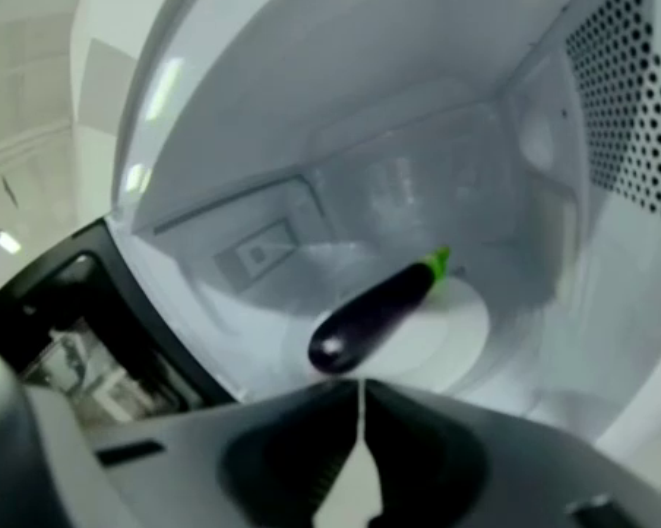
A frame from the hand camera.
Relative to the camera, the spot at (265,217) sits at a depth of 11 in.
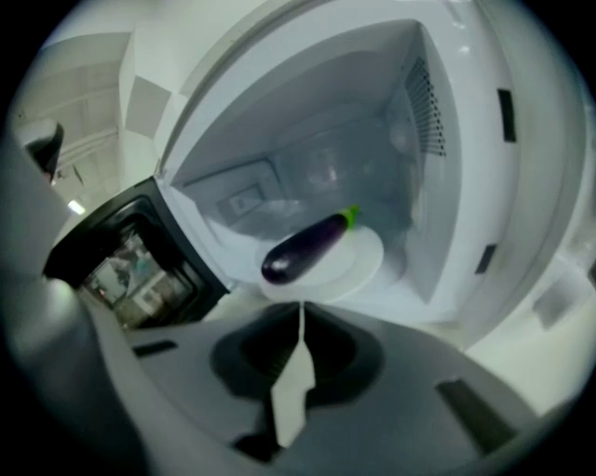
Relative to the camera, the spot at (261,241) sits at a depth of 11 in.
